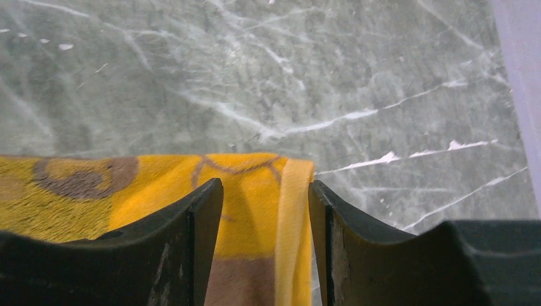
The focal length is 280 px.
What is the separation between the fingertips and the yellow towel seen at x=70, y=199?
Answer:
101 millimeters from the fingertips.
